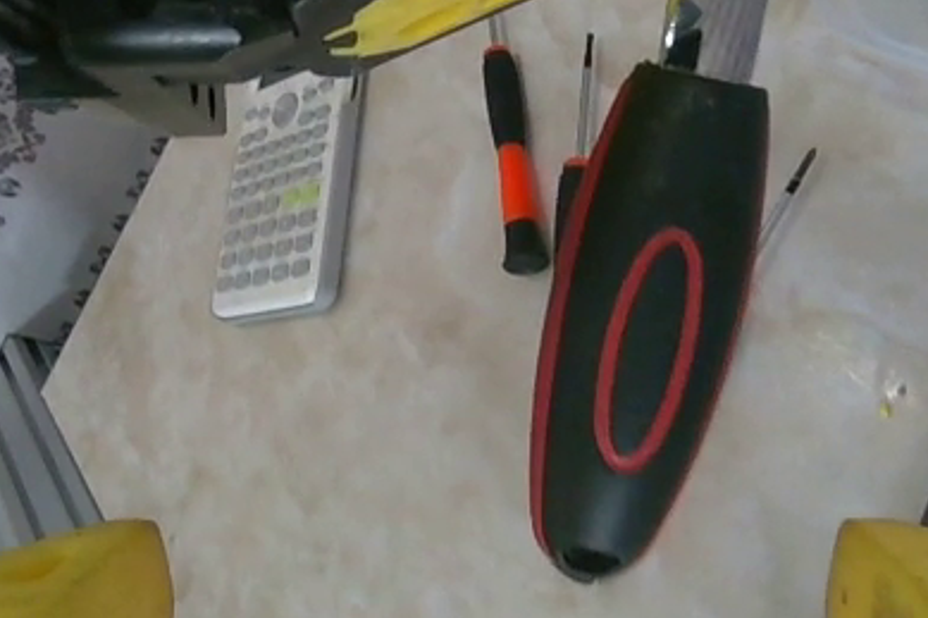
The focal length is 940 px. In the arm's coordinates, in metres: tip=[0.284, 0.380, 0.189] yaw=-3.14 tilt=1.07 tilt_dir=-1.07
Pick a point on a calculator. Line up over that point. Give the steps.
Calculator: pixel (292, 206)
Going straight down, the gripper lands at: (656, 579)
Offset right in the image ~ -0.253 m
Offset up in the image ~ 0.171 m
Image right, in the arm's axes = (cos(yaw), sin(yaw)) = (cos(-3.14), sin(-3.14)) = (-1.000, -0.002)
Image up, in the arm's axes = (-sin(yaw), cos(yaw)) = (0.002, -1.000)
Move = offset right * image right + offset up * image up = -0.253 * (-1.000, -0.002) + 0.171 * (0.002, -1.000) = (0.253, -0.170) m
Goal = tip + move = (0.284, 0.380) + (0.253, -0.170) = (0.537, 0.210) m
Length of the move = sqrt(0.253**2 + (-0.170)**2) = 0.305 m
Lined up before the move (within 0.02 m)? 0.305 >= 0.02, so no
